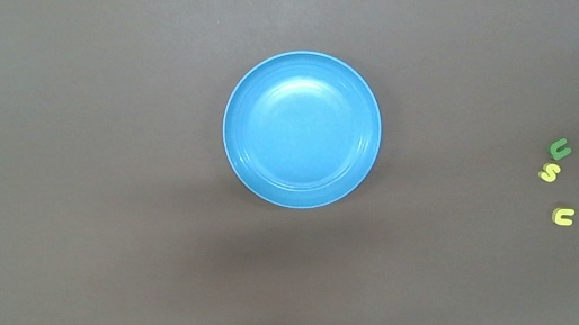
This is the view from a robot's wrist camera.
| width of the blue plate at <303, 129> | 7.8 inches |
